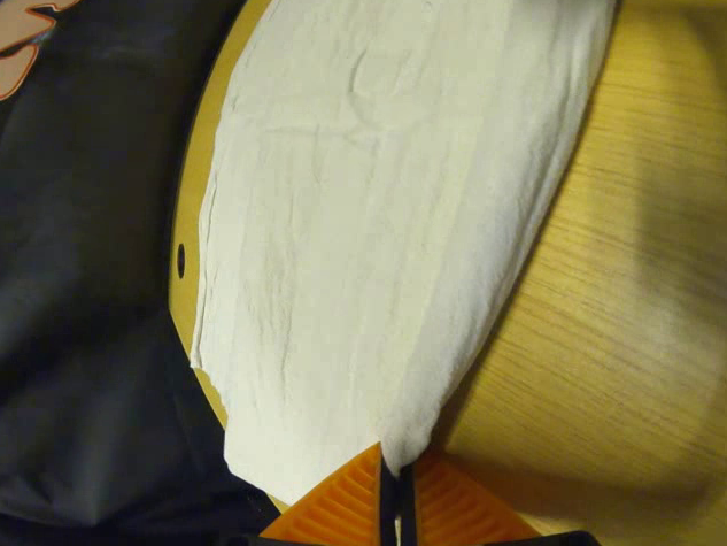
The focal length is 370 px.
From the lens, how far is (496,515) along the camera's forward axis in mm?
71

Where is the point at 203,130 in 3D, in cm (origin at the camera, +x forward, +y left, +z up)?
(50.7, 25.7, 25.7)

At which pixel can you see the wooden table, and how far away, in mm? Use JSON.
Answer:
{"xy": [702, 253], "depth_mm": 56}

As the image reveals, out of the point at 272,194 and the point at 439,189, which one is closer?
the point at 439,189

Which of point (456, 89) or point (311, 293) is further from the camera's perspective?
point (311, 293)

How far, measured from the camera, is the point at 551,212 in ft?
0.287

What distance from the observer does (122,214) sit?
0.526m

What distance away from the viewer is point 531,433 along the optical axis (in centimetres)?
9.1

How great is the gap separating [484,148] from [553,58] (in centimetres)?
3.9

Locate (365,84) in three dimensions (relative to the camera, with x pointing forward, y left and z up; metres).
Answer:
(0.147, 0.001, 0.097)

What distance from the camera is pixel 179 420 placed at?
632 mm

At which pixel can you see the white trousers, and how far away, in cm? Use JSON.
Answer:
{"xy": [391, 172], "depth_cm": 13.3}

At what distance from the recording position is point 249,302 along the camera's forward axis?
0.232 meters

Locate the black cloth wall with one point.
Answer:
(59, 335)

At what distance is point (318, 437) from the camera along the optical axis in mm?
174

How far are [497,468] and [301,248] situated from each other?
0.142m

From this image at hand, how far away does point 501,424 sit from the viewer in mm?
99

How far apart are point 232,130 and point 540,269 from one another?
0.998 feet

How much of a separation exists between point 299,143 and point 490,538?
0.211m

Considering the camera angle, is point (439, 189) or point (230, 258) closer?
point (439, 189)
